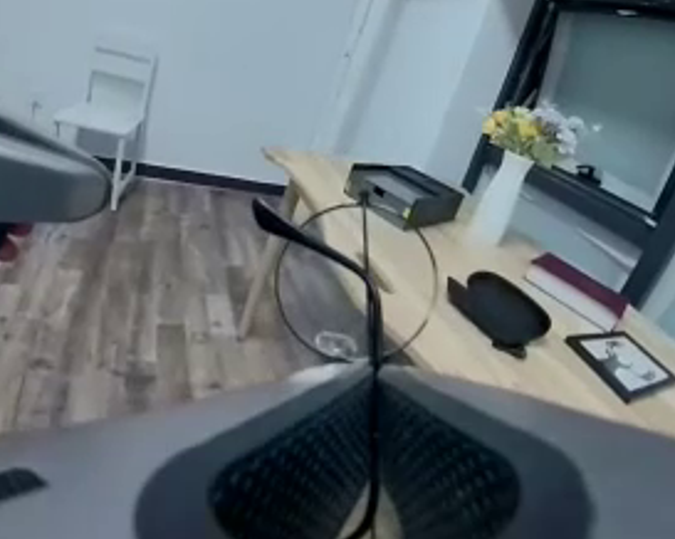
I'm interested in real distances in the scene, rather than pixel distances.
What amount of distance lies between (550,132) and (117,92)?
2.170 m

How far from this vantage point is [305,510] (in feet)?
0.313

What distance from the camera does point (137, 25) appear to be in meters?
1.655

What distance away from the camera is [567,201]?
1.252m

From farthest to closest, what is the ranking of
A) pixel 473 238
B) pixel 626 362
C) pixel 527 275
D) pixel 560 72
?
pixel 560 72, pixel 473 238, pixel 527 275, pixel 626 362

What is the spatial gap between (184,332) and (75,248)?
25.73 inches

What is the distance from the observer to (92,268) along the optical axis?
1.437 meters

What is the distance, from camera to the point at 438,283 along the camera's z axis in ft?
2.160

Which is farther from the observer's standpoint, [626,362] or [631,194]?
[631,194]

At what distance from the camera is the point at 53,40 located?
61.61 inches

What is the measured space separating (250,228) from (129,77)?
1098mm

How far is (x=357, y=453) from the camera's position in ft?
0.376

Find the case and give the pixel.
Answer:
(503, 307)

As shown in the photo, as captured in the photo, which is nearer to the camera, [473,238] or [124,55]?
[473,238]

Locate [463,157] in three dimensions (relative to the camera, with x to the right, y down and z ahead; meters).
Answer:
(0.589, -0.518, 1.621)

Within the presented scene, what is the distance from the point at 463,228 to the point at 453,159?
79.6 centimetres

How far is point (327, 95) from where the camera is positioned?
7.108ft

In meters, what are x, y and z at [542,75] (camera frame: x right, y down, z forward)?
(0.953, -0.881, 1.411)
